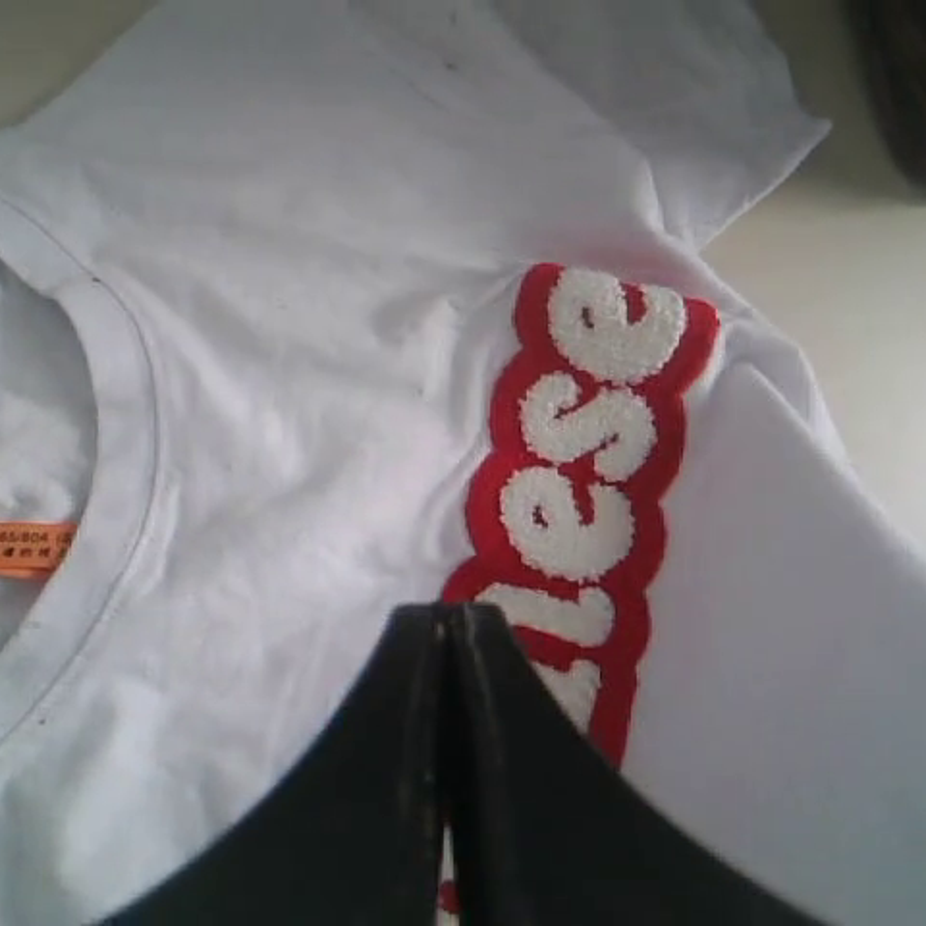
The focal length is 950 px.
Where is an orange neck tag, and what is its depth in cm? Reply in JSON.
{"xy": [0, 548], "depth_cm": 27.5}
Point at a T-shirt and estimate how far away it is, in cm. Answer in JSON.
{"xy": [330, 307], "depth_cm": 31.1}
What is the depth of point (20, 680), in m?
0.271
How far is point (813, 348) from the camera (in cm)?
35.0
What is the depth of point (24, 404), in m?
0.292
